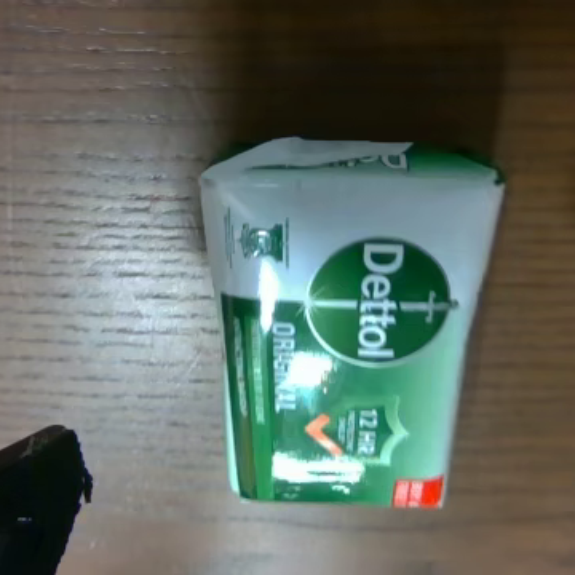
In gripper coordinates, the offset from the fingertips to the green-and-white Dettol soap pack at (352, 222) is 1 cm right, 4 cm up and 2 cm forward.
